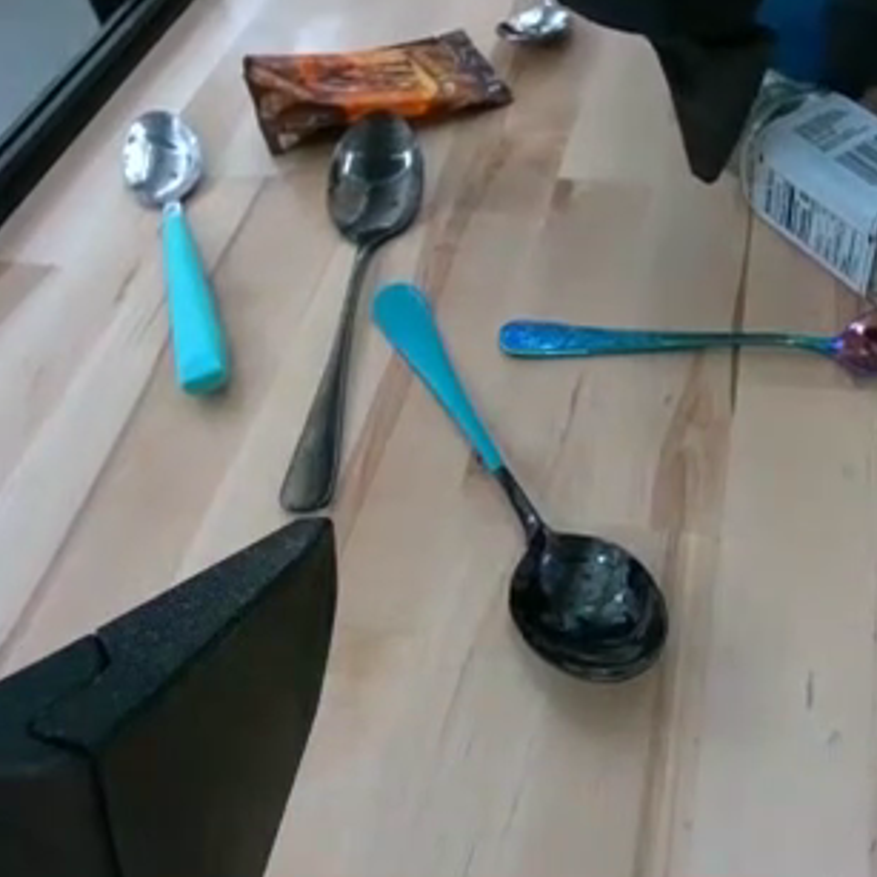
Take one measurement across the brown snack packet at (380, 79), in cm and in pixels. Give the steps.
Physical size ≈ 12.1 cm
Edges: (256, 106), (483, 58)
Size in the image = √((483 − 256)² + (106 − 58)²) = 232 px
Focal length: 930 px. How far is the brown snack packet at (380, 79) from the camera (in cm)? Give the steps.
Depth = focal length × physical size ÷ size in the image = 930 × 12.1 ÷ 232 = 48.5 cm
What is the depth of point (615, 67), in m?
0.470
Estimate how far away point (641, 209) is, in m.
0.396
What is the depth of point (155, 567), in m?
0.311
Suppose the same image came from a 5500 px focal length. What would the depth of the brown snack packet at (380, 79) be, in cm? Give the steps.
Depth = focal length × physical size ÷ size in the image = 5500 × 12.1 ÷ 232 = 286.9 cm
